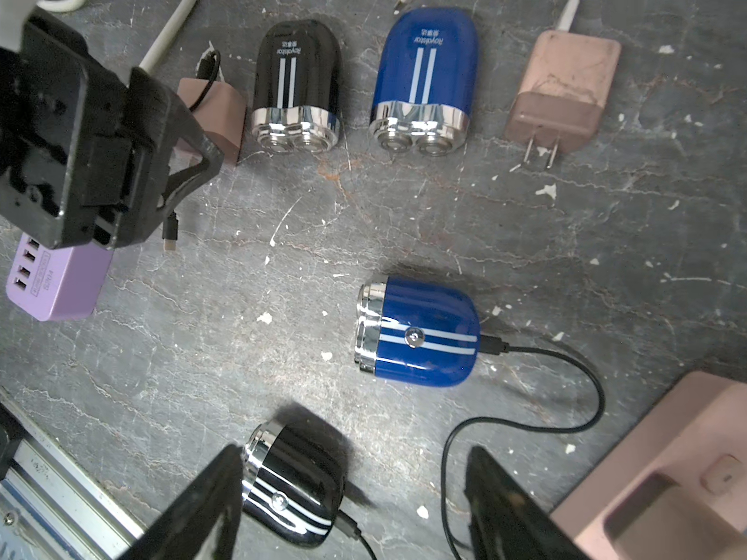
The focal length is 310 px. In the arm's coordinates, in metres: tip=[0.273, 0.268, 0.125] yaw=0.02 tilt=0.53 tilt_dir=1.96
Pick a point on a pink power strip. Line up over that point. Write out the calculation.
Pink power strip: at (683, 464)
Going straight down, the gripper lands at: (390, 380)
Gap right in the image ~ 0.143 m
Gap up in the image ~ -0.030 m
Image right, in the arm's axes = (cos(yaw), sin(yaw)) = (cos(0.02), sin(0.02)) = (1.000, 0.020)
Image up, in the arm's axes = (-sin(yaw), cos(yaw)) = (-0.020, 1.000)
Move = gap right * image right + gap up * image up = 0.143 * (1.000, 0.020) + (-0.030) * (-0.020, 1.000) = (0.144, -0.027) m
Goal = tip + move = (0.273, 0.268) + (0.144, -0.027) = (0.417, 0.241) m
Distance to move = sqrt(0.144**2 + (-0.027)**2) = 0.147 m
Lined up already (within 0.02 m)? 0.147 >= 0.02, so no
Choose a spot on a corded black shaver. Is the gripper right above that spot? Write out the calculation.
Corded black shaver: at (294, 488)
Going straight down, the gripper lands at: (390, 380)
Gap right in the image ~ -0.059 m
Gap up in the image ~ -0.067 m
Image right, in the arm's axes = (cos(yaw), sin(yaw)) = (cos(0.02), sin(0.02)) = (1.000, 0.020)
Image up, in the arm's axes = (-sin(yaw), cos(yaw)) = (-0.020, 1.000)
Move = gap right * image right + gap up * image up = -0.059 * (1.000, 0.020) + (-0.067) * (-0.020, 1.000) = (-0.058, -0.068) m
Goal = tip + move = (0.273, 0.268) + (-0.058, -0.068) = (0.215, 0.200) m
Distance to move = sqrt((-0.058)**2 + (-0.068)**2) = 0.089 m
Lined up (within 0.02 m)? 0.089 >= 0.02, so no
